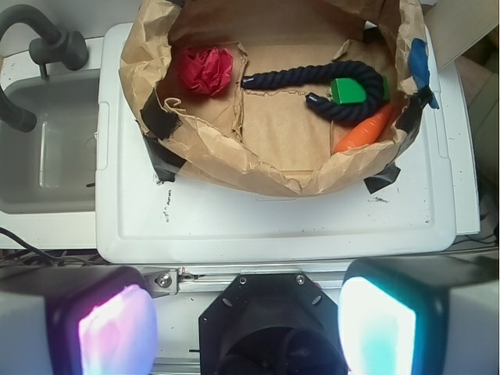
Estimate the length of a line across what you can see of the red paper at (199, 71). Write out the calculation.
Physical size: about 5.6 cm
Edge pixels: (176, 71), (230, 71)
Size in the image = 230 - 176 = 54 px
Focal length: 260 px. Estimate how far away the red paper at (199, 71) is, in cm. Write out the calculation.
Depth = focal length * physical size / size in the image = 260 * 5.6 / 54 = 27.0 cm
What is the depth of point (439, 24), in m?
0.276
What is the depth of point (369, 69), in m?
0.266
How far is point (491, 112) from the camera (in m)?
0.365
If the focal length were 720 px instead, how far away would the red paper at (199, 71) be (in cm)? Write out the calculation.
Depth = focal length * physical size / size in the image = 720 * 5.6 / 54 = 74.7 cm
